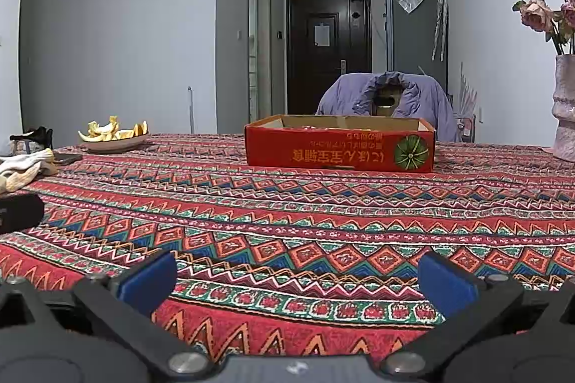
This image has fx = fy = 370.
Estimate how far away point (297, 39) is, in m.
4.995
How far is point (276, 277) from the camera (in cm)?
28.8
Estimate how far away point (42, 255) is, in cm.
29.2
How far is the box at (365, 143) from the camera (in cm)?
63.2
